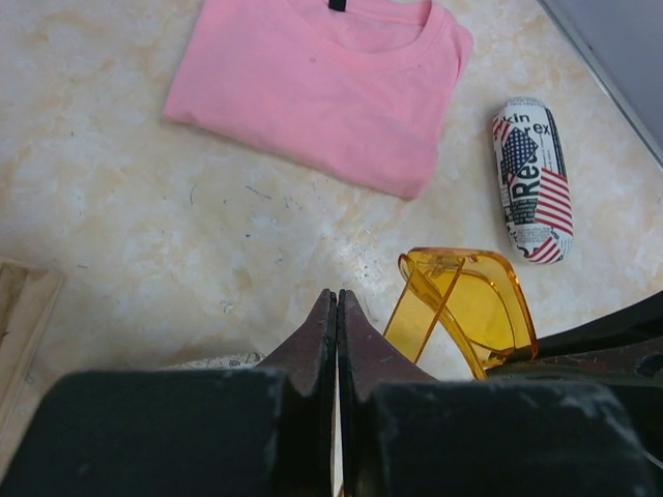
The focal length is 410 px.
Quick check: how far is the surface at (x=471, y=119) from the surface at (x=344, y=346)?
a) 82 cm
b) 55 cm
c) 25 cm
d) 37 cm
d
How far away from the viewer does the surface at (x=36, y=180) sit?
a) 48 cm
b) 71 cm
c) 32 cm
c
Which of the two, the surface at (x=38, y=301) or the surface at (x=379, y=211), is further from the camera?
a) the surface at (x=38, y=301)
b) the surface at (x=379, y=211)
b
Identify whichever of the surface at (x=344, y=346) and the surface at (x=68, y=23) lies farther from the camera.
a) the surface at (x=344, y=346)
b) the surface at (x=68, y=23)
b
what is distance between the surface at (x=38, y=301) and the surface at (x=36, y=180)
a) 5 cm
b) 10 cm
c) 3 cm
b
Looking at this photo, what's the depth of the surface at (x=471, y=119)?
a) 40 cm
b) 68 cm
a
